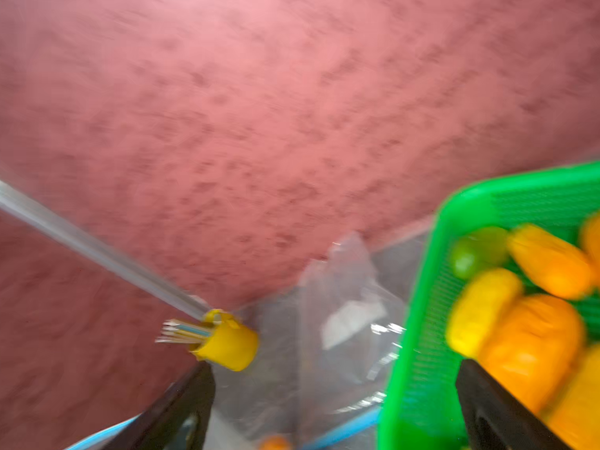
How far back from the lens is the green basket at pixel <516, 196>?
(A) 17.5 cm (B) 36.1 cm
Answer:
(B) 36.1 cm
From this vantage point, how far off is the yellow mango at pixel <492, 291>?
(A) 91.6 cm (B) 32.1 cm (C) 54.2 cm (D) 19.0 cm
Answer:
(B) 32.1 cm
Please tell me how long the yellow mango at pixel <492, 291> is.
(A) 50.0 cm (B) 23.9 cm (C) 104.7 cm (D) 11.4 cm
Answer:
(D) 11.4 cm
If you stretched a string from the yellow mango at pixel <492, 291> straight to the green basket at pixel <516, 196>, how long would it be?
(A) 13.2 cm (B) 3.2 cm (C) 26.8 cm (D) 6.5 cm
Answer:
(A) 13.2 cm
